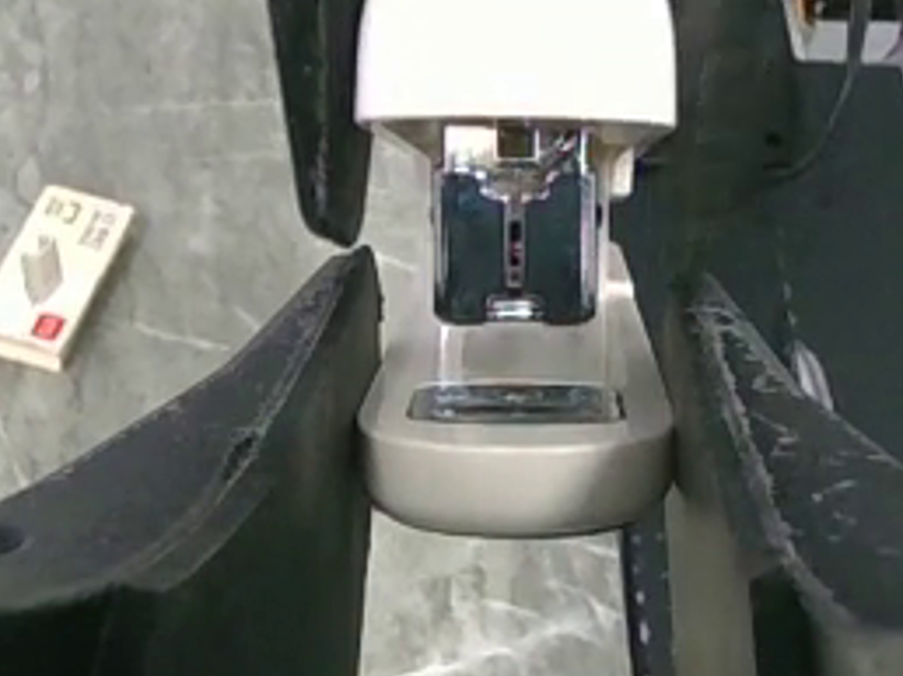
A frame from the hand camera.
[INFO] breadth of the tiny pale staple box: 3.1 cm.
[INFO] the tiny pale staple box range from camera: 41.5 cm.
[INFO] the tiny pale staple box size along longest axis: 5.6 cm.
